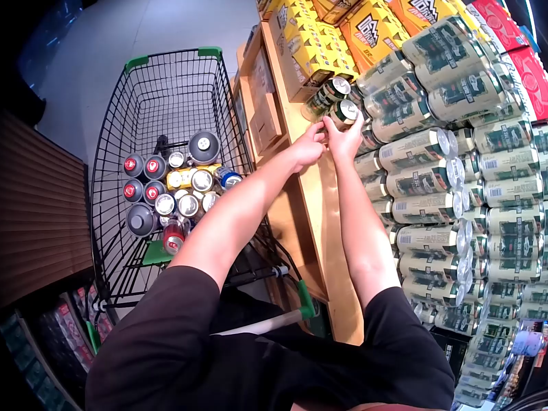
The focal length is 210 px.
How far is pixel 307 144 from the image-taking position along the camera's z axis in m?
0.40

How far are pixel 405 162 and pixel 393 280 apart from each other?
0.26m

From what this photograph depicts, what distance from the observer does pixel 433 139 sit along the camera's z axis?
0.973 feet

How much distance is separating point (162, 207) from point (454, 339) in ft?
3.19

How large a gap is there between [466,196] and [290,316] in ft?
1.57

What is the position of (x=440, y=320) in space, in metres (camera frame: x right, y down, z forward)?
(0.504, 0.363, 0.422)

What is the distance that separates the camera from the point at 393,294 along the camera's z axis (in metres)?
0.25

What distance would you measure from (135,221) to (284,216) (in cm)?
61.7

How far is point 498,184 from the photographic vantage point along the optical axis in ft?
0.86

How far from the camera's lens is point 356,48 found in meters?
0.43

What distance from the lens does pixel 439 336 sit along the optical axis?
16.83 inches

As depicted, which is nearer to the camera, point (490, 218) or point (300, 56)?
point (490, 218)

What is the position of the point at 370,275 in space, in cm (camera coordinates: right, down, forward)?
(15.4, 11.5, 30.1)

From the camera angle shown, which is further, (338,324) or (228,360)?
(338,324)

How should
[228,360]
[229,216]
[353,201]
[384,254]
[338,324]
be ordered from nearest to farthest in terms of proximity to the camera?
[228,360] → [229,216] → [384,254] → [353,201] → [338,324]

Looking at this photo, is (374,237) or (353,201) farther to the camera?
(353,201)

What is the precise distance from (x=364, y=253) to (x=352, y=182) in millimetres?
146

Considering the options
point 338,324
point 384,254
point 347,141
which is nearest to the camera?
point 384,254

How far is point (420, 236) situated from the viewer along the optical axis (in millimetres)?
371

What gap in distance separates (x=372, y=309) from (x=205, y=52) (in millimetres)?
859

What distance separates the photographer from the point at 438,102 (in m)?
0.27

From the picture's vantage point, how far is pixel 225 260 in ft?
0.86

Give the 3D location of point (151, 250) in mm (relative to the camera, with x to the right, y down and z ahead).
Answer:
(-395, 136, 579)
